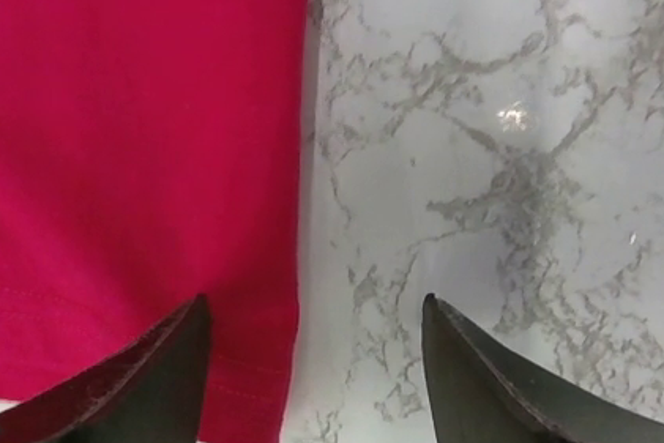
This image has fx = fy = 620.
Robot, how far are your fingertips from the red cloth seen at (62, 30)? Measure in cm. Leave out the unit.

9.1

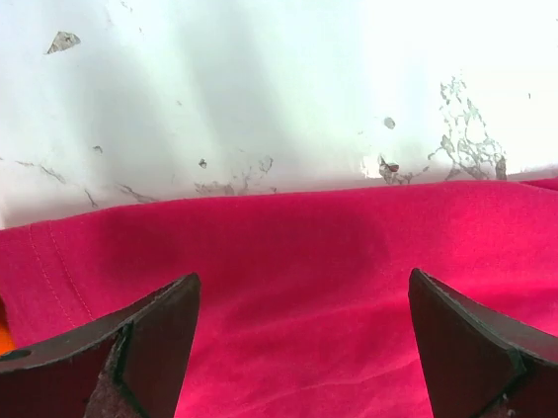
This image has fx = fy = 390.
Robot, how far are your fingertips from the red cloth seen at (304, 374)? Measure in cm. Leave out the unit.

5.3

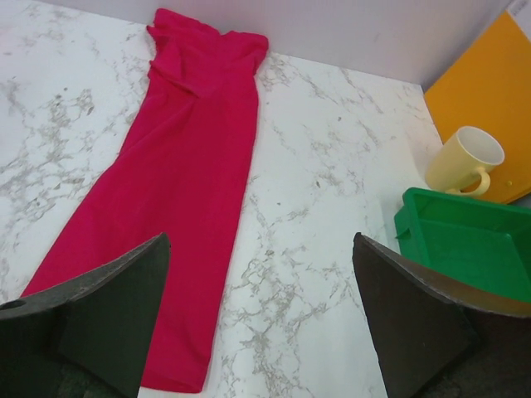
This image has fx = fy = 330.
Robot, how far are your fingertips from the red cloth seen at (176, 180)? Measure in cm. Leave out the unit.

33.8

